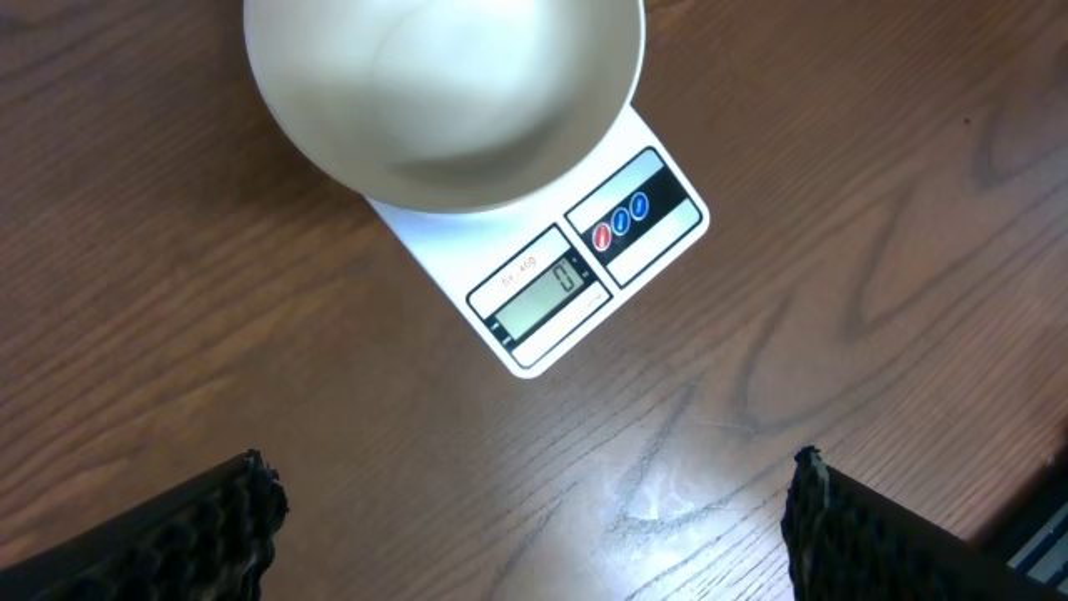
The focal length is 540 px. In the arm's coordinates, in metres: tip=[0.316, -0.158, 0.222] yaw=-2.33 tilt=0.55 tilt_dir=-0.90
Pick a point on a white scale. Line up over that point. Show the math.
White scale: pixel (539, 264)
Spot straight below the gripper: (503, 389)
Offset right in the image: about 0.019 m
Offset up in the image: about 0.072 m
Image right, in the arm's axes = (cos(yaw), sin(yaw)) = (cos(-2.33), sin(-2.33)) = (-0.688, -0.725)
Image up, in the arm's axes = (-sin(yaw), cos(yaw)) = (0.725, -0.688)
Move = offset right * image right + offset up * image up = 0.019 * (-0.688, -0.725) + 0.072 * (0.725, -0.688) = (0.039, -0.063) m
New position = tip + move = (0.316, -0.158) + (0.039, -0.063) = (0.355, -0.221) m
Length of the move = sqrt(0.039^2 + (-0.063)^2) = 0.074 m
Already lined up (within 0.02 m)? 0.074 >= 0.02, so no
